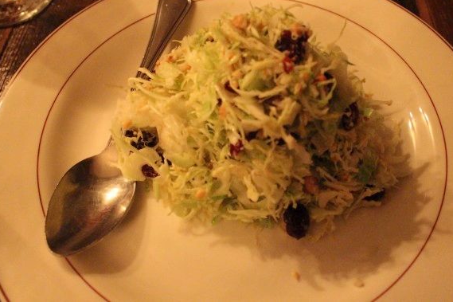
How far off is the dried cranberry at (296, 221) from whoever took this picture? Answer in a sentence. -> I'd say 0.295 metres.
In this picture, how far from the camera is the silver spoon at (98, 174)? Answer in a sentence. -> It's roughly 0.319 metres from the lens.
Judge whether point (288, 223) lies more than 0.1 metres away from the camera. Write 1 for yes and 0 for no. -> 1
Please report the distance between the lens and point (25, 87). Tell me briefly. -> Looks like 0.336 metres.
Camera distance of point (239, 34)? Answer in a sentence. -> That's 0.286 metres.
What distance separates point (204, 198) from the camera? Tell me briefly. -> Close to 0.300 metres.
